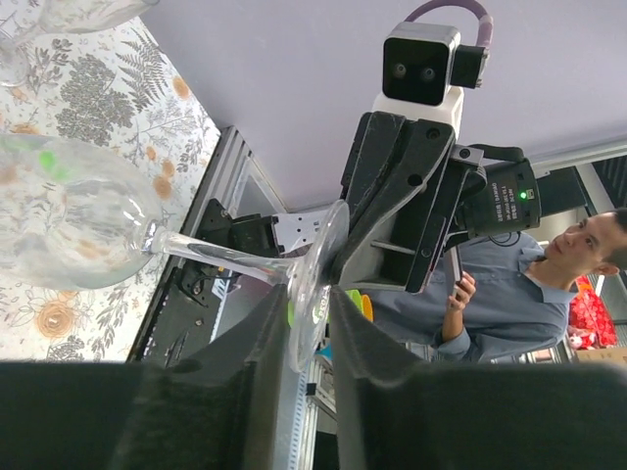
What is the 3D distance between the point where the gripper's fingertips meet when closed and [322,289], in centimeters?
1.2

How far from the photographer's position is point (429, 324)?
135.9cm

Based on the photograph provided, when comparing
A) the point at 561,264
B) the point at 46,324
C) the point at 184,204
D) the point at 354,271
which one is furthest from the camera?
the point at 561,264

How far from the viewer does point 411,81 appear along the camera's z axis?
9.51 inches

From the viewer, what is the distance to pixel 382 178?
0.214 meters

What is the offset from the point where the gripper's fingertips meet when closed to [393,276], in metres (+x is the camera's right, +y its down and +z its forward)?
(0.050, 0.003, 0.080)

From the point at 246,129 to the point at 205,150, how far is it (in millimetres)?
145

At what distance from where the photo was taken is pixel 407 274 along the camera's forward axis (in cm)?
22.8

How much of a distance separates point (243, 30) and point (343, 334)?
72.2cm

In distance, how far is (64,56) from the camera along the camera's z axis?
0.487 m

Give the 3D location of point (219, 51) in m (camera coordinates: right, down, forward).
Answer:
(-0.181, -0.356, 0.713)

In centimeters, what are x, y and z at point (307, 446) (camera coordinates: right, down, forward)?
(-2.1, 49.8, 91.2)

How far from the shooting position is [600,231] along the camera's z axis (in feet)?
3.734

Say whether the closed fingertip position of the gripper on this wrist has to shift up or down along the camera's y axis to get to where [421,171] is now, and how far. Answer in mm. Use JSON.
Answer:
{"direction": "up", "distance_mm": 56}

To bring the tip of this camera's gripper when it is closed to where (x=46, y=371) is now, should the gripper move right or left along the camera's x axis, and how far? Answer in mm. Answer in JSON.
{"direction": "left", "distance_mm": 20}

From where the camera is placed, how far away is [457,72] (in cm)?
23.4

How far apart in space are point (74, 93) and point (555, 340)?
1.439 meters

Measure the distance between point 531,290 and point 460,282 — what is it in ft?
1.289

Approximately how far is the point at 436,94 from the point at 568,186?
0.950m

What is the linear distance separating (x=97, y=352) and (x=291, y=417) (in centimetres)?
53.1

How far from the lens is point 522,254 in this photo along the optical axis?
136.3 centimetres

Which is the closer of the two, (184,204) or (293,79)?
(184,204)

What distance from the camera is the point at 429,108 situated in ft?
0.810

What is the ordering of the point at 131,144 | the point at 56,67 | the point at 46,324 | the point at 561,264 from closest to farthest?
the point at 46,324 < the point at 56,67 < the point at 131,144 < the point at 561,264

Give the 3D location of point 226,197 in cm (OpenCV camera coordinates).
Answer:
(-18.0, -8.7, 77.0)

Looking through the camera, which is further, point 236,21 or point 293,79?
point 293,79

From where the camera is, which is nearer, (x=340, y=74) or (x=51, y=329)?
(x=51, y=329)
